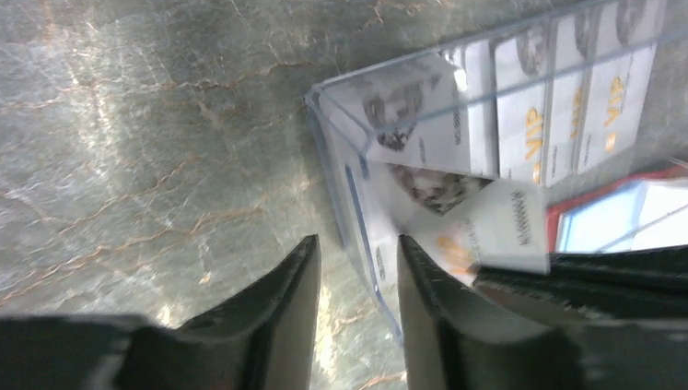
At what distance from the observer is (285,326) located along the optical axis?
8.4 centimetres

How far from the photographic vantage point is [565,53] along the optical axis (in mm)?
190

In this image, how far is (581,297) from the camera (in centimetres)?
10.7

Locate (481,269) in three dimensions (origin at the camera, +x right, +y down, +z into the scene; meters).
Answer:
(0.048, 0.026, 0.136)

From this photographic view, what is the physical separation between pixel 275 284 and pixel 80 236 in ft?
0.33

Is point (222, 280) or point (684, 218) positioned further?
point (684, 218)

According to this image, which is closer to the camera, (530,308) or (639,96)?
(530,308)

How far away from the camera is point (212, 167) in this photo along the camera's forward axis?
16.0 cm

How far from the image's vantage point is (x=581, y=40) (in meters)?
0.19

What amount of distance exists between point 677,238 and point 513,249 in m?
0.26

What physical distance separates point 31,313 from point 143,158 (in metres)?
0.08

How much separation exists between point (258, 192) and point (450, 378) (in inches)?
4.85

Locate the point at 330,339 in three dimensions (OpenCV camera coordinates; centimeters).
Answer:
(-0.8, 8.3, 22.8)

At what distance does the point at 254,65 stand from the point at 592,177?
0.22 meters

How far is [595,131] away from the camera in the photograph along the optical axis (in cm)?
21.0

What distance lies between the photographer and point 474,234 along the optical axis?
0.13 metres

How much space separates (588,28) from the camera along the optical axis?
191 mm

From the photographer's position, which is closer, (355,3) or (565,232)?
(355,3)

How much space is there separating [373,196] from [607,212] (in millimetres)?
195

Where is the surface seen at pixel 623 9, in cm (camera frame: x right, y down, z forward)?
(14.3, -9.5, 19.5)

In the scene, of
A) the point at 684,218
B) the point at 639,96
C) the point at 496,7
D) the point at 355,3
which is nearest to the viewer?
the point at 355,3

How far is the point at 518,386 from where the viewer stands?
0.146 feet

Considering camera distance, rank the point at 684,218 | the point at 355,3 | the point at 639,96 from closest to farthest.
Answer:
the point at 355,3
the point at 639,96
the point at 684,218
